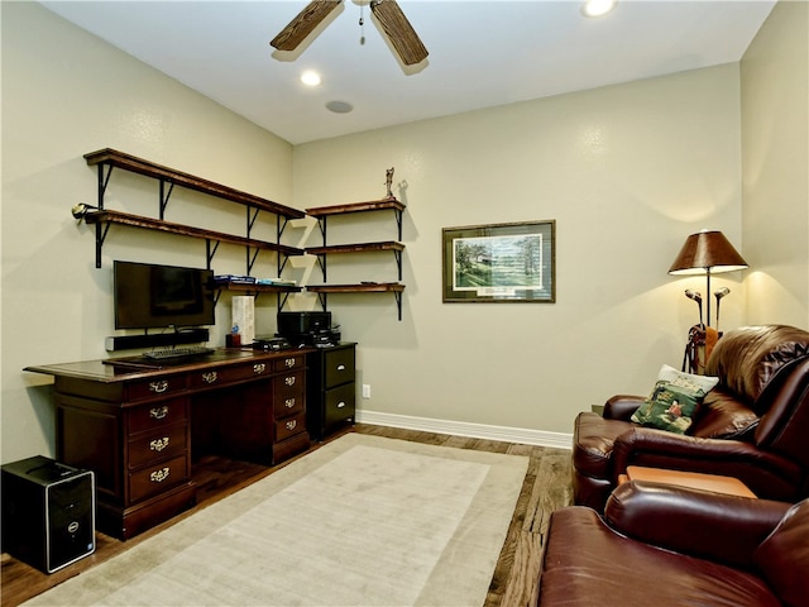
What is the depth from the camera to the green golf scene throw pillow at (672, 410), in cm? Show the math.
Edges: (636, 409), (692, 422)
True size across the line of sight ≈ 30.4 cm
Apparent size = √((692 - 636)² + (422 - 409)²) = 57 px
Focal length ≈ 410 px
Depth = focal length · true size / apparent size = 410 · 30.4 / 57 = 218.7 cm
